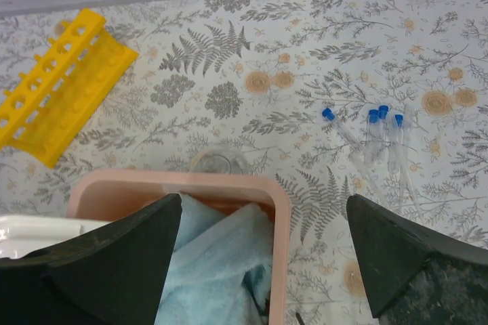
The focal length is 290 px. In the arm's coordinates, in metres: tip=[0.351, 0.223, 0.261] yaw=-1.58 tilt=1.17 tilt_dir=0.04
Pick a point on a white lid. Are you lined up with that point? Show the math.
White lid: pixel (11, 235)
Spot straight below the gripper: (281, 222)
Error right in the image ~ -0.222 m
Error up in the image ~ -0.010 m
Image right, in the arm's axes = (cos(yaw), sin(yaw)) = (cos(-1.58), sin(-1.58)) = (-0.009, -1.000)
Image up, in the arm's axes = (-sin(yaw), cos(yaw)) = (1.000, -0.009)
Move = error right * image right + error up * image up = -0.222 * (-0.009, -1.000) + (-0.010) * (1.000, -0.009) = (-0.008, 0.222) m
Target = tip + move = (0.351, 0.223) + (-0.008, 0.222) = (0.343, 0.445) m
Distance to move = sqrt((-0.008)**2 + 0.222**2) = 0.222 m
Lined up (within 0.02 m)? 0.222 >= 0.02, so no
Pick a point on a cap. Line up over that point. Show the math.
Cap: pixel (327, 113)
Spot straight below the gripper: (281, 222)
Error right in the image ~ 0.057 m
Error up in the image ~ 0.167 m
Image right, in the arm's axes = (cos(yaw), sin(yaw)) = (cos(-1.58), sin(-1.58)) = (-0.009, -1.000)
Image up, in the arm's axes = (-sin(yaw), cos(yaw)) = (1.000, -0.009)
Move = error right * image right + error up * image up = 0.057 * (-0.009, -1.000) + 0.167 * (1.000, -0.009) = (0.166, -0.059) m
Target = tip + move = (0.351, 0.223) + (0.166, -0.059) = (0.517, 0.164) m
Distance to move = sqrt(0.166**2 + (-0.059)**2) = 0.176 m
Lined up already (within 0.02 m)? 0.176 >= 0.02, so no
